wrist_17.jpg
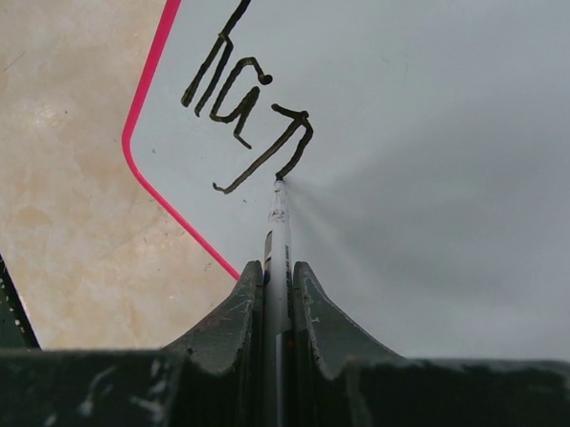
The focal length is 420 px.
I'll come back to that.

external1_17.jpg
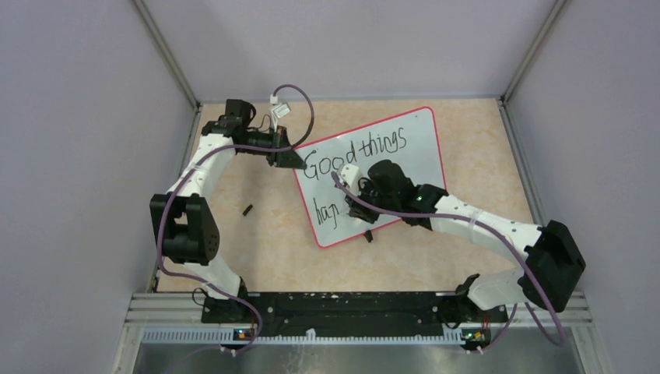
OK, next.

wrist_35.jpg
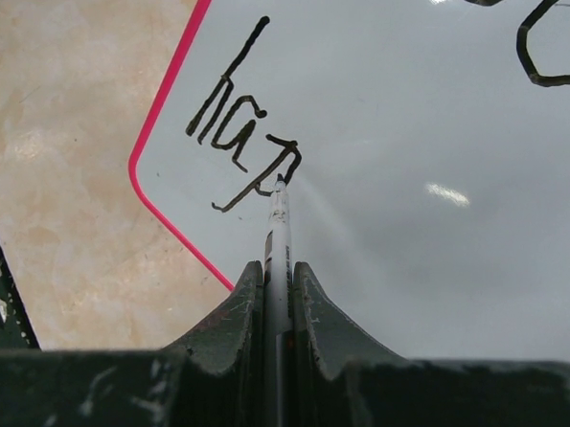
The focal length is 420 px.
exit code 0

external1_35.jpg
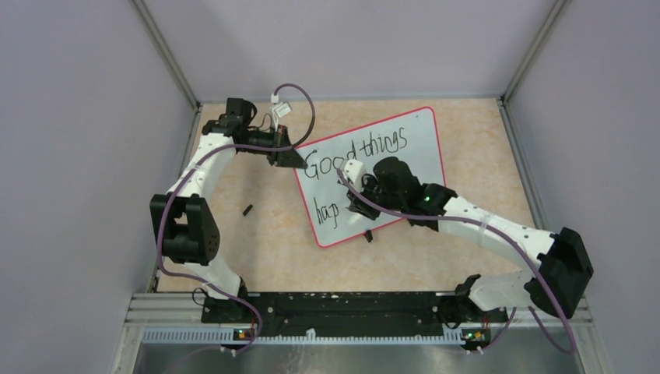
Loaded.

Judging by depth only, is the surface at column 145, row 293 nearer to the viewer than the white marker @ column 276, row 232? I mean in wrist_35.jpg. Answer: nope
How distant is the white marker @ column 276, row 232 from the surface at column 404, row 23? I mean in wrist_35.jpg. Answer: Around 89 mm, point to point.
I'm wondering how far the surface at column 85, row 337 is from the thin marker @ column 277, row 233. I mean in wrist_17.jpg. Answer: My estimate is 201 mm.
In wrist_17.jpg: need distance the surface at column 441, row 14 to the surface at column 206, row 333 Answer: It comes to 115 mm.
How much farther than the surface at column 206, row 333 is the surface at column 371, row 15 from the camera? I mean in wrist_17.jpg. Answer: Around 50 mm, I think.
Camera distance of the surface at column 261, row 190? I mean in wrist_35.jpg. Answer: Its depth is about 223 mm.
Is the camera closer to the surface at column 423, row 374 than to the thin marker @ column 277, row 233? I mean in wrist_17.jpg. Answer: yep
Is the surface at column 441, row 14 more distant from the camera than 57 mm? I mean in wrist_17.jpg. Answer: yep
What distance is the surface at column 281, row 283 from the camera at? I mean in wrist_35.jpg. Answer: 120 mm from the camera.
